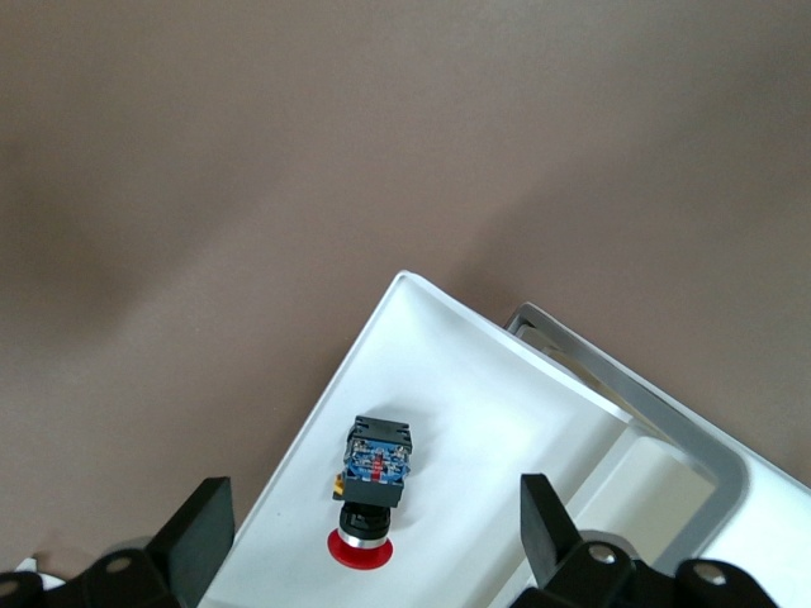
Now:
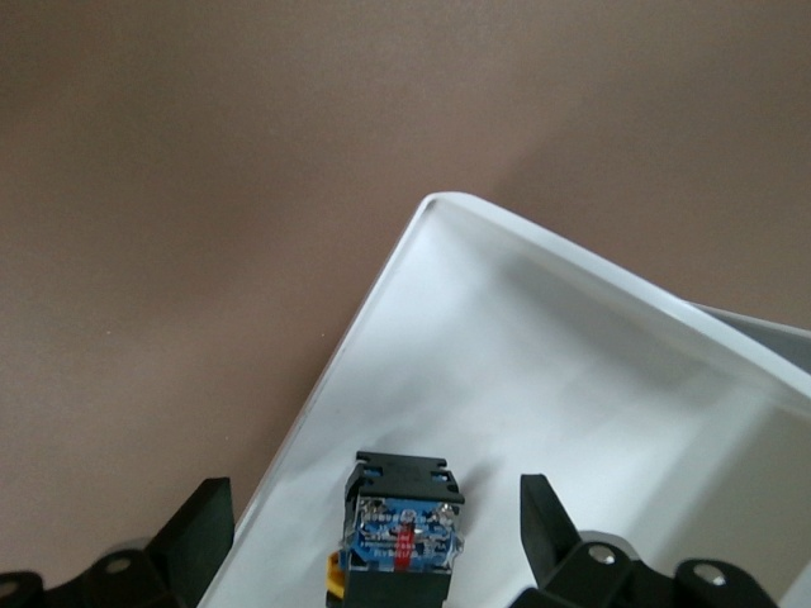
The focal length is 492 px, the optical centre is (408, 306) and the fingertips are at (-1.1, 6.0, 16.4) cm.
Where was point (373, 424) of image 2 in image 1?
[365, 402]
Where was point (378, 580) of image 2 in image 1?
[362, 486]
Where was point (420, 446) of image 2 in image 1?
[393, 415]
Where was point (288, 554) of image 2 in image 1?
[314, 474]
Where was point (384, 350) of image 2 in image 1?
[373, 360]
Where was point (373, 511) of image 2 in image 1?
[360, 446]
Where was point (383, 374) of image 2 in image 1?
[372, 374]
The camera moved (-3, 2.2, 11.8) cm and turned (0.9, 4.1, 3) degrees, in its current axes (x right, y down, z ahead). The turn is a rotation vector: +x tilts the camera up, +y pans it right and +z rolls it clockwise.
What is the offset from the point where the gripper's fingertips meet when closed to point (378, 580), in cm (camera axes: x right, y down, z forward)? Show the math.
Match in image 1: (362, 486)
Lens distortion: small
With the camera's turn undone = (362, 486) rotated by (-0.9, -4.1, -3) degrees = (336, 500)
Shift in y = 500 - 580 = -80 px
Pixels from centre = 500 - 306 = 194 px
Depth = (focal length × move down - pixels from centre × move ahead) / shift = (492 × 2.2 - 194 × 11.8) / (-80) = (1082.4 - 2289.2) / (-80) = -1206.8 / (-80) = 15.1 cm
Right of the camera = (x - centre x) × depth / focal length = (378 - 408) × 15.1 / 492 = -0.9 cm
Down from the camera = (y - centre y) × depth / focal length = (580 - 306) × 15.1 / 492 = 8.4 cm
From the fingertips = (right, down, depth) - fingertips = (-0.9, 8.4, 15.1) - (-1.1, 6.0, 16.4) = (0.2, 2.4, -1.3) cm
Between the fingers? no
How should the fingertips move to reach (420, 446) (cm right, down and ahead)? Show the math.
Match in image 1: (393, 415)
Lens distortion: small
With the camera's turn undone = (393, 415) rotated by (-0.9, -4.1, -3) degrees = (364, 425)
Shift in x = 364 - 420 = -56 px
Pixels from centre = 364 - 408 = -44 px
Depth = (focal length × move right - pixels from centre × move ahead) / shift = (492 × (-3) - (-44) × 11.8) / (-56) = (-1476 - (-519.2)) / (-56) = -956.8 / (-56) = 17.1 cm
Right of the camera = (x - centre x) × depth / focal length = (420 - 408) × 17.1 / 492 = 0.4 cm
Down from the camera = (y - centre y) × depth / focal length = (446 - 306) × 17.1 / 492 = 4.9 cm
From the fingertips = (right, down, depth) - fingertips = (0.4, 4.9, 17.1) - (-1.1, 6.0, 16.4) = (1.5, -1.1, 0.7) cm
Between the fingers? maybe
